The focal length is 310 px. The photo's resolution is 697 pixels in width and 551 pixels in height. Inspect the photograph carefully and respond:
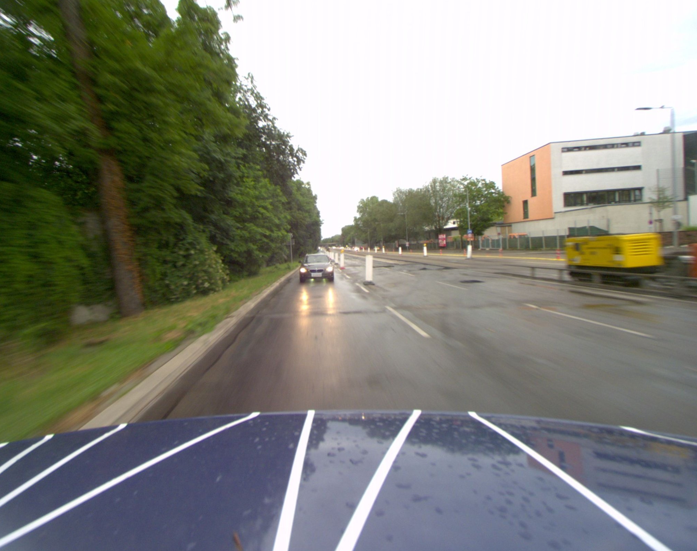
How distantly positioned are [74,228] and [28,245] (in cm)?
334

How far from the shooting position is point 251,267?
869 inches

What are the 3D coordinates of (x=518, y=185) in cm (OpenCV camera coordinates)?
(2652, -1457, 5283)

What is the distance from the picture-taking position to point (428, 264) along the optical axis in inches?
1045

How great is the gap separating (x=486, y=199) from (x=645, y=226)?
20233 millimetres

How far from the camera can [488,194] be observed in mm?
54133

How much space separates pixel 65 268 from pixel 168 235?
14.3 ft

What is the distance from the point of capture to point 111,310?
10473 millimetres

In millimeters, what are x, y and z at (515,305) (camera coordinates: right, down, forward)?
(4171, 743, 8662)

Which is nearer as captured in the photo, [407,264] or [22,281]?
[22,281]

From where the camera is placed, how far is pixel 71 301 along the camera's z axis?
25.4ft

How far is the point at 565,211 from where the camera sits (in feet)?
143

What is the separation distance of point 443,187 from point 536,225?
79.0ft

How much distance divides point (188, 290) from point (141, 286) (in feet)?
6.88

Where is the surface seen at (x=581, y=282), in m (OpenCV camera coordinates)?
(8.06, 0.19, 12.18)

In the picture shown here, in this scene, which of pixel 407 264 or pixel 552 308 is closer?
pixel 552 308

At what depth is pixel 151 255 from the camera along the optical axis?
1067 centimetres

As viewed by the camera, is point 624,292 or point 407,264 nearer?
point 624,292

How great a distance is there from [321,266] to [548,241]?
110 feet

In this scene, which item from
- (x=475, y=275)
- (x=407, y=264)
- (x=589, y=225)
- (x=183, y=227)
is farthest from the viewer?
(x=589, y=225)

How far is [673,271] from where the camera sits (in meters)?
9.83

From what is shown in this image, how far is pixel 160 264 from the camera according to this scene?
11362mm

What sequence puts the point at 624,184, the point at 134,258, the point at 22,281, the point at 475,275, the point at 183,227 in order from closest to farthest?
the point at 22,281 → the point at 134,258 → the point at 183,227 → the point at 475,275 → the point at 624,184
